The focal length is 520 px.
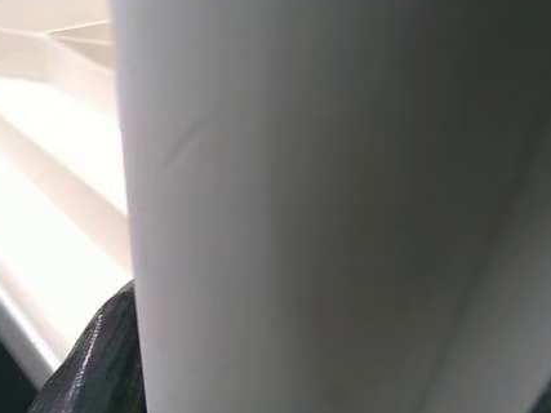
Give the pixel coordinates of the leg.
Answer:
(359, 211)

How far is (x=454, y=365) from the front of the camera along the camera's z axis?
5.9 cm

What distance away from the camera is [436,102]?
4.8 cm

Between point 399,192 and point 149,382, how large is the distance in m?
0.035

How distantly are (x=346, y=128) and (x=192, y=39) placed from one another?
0.68 inches

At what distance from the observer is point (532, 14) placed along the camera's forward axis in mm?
45

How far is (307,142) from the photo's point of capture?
1.97 inches

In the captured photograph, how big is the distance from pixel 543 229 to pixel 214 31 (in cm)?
3.7

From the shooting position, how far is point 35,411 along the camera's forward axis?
0.191 ft

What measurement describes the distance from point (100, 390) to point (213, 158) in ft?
0.098

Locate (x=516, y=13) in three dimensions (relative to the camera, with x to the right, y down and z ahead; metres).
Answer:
(0.019, -0.015, 0.044)

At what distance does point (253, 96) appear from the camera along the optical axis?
0.165 ft

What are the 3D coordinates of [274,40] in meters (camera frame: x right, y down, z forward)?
(0.000, -0.015, 0.048)

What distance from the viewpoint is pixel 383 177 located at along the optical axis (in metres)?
0.050

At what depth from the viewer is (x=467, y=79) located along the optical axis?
4.7 cm
